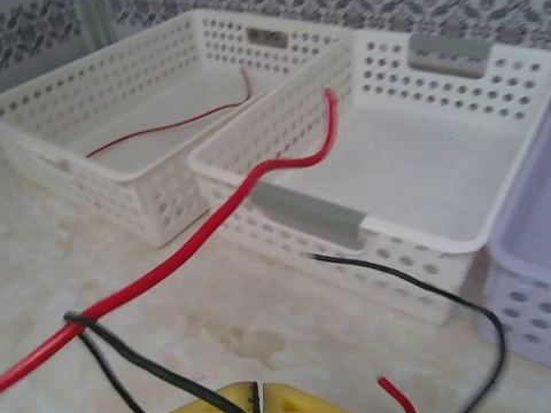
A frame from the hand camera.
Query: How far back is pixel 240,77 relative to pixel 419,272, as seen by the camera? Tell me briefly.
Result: by 36.1 centimetres
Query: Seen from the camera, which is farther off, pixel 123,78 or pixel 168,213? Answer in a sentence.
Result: The more distant is pixel 123,78.
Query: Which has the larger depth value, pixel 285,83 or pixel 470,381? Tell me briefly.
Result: Pixel 285,83, by depth.
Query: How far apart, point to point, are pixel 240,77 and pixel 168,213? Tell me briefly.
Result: Around 32.5 centimetres, point to point.
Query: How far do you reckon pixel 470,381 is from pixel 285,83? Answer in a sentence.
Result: The distance is about 28.4 centimetres.
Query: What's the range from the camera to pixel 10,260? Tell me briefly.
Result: Approximately 38.1 centimetres.
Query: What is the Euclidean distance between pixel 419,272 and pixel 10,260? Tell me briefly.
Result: Straight line: 33.6 centimetres.
